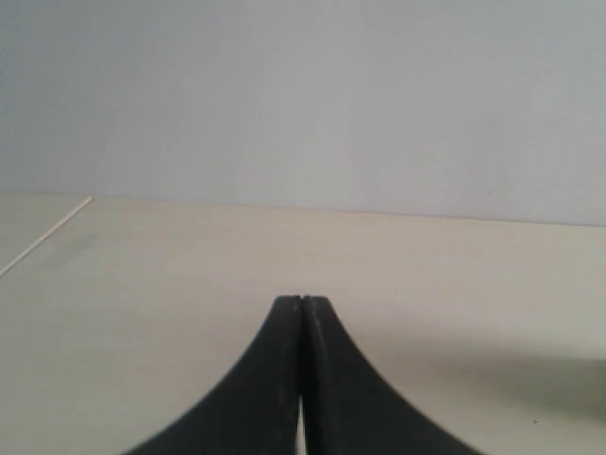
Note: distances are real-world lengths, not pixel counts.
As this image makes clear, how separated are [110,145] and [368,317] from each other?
450 mm

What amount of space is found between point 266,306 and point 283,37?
35.6 centimetres

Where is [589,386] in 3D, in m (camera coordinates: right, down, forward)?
(0.245, 0.153, 0.400)

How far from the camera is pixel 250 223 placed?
0.665 meters

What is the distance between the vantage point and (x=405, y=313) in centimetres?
48.7

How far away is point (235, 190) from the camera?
2.357 ft

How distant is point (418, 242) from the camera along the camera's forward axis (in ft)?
2.047

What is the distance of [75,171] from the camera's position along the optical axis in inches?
27.71

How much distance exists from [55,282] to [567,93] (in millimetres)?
680

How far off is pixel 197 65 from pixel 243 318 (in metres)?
0.356

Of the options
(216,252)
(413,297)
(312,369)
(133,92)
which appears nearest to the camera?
(312,369)

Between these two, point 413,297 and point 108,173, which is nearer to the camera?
point 413,297

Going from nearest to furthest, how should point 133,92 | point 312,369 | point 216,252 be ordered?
point 312,369 → point 216,252 → point 133,92

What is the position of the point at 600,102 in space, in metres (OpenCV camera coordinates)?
(0.402, -0.139, 0.632)

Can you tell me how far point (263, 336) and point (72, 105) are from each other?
664mm

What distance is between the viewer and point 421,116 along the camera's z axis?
25.87 inches

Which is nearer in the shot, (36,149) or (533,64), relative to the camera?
(533,64)

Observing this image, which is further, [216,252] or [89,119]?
[89,119]

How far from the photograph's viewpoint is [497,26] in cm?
60.4

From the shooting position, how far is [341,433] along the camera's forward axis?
6.2 centimetres

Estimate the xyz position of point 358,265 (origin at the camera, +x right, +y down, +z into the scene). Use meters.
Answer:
(0.069, 0.072, 0.567)

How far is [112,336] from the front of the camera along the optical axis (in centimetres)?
44.5

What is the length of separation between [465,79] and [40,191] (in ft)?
2.127
